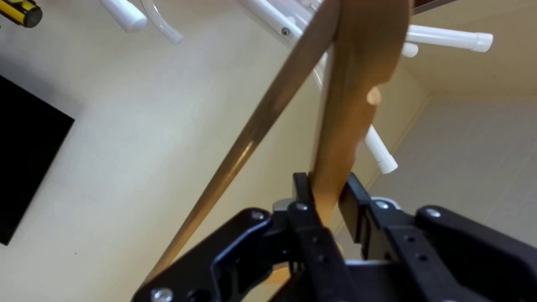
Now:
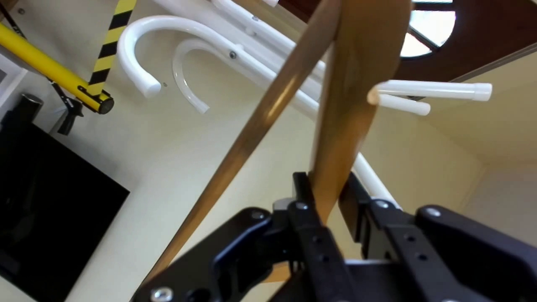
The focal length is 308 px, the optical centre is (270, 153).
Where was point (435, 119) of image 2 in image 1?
hidden
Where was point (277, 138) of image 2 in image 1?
[235, 61]
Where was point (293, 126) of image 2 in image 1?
[252, 49]
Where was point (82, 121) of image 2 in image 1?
[1, 34]
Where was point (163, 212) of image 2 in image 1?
[115, 140]
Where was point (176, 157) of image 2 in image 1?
[124, 81]
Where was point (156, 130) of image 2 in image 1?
[96, 47]
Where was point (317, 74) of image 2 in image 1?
hidden
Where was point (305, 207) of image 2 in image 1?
on the gripper
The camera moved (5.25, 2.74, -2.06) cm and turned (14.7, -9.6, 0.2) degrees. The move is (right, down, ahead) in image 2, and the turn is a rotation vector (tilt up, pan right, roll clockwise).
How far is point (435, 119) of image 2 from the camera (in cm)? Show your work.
Same point in image 1: hidden, so can't triangulate
Depth by eye ≈ 170.7 cm
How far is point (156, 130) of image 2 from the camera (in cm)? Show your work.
Same point in image 1: (96, 47)
Lens distortion: small
Corrected for the turn = (96, 47) rotated by (-14.7, 9.6, -0.2) degrees = (165, 135)
Shift in x = 165 − 156 = 9 px, too small to triangulate
Depth by eye ≈ 153.3 cm
